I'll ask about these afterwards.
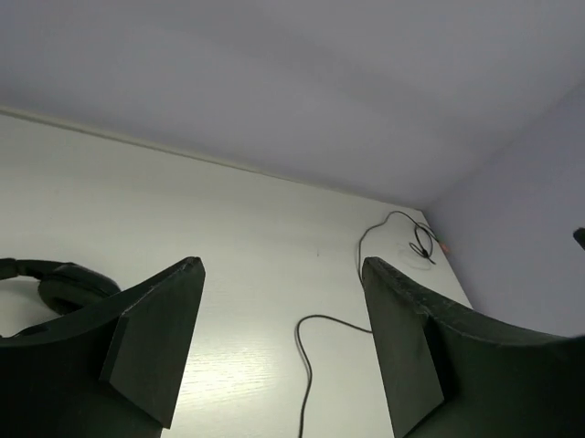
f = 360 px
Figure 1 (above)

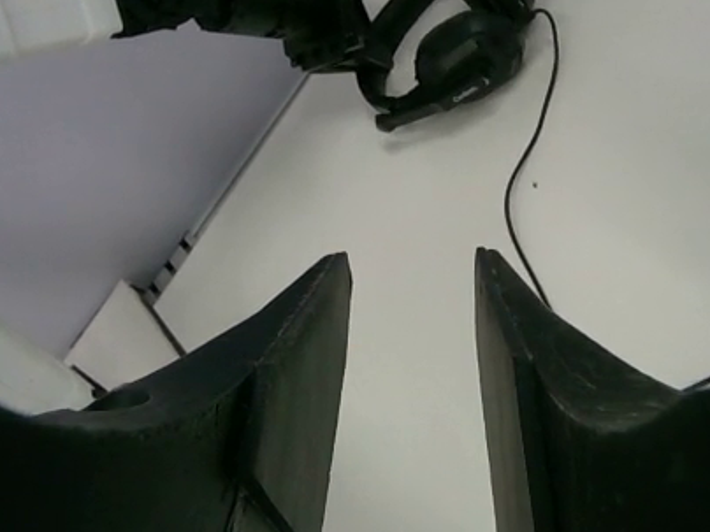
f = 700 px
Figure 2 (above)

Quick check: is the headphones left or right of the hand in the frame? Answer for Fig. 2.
right
